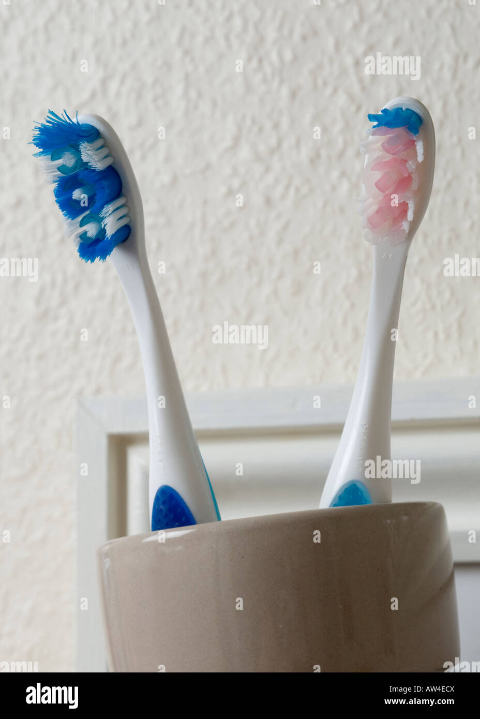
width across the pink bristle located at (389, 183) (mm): 11
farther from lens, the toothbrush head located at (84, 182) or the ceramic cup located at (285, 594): toothbrush head
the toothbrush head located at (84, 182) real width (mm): 17
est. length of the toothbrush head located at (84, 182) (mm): 33
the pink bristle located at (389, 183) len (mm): 23
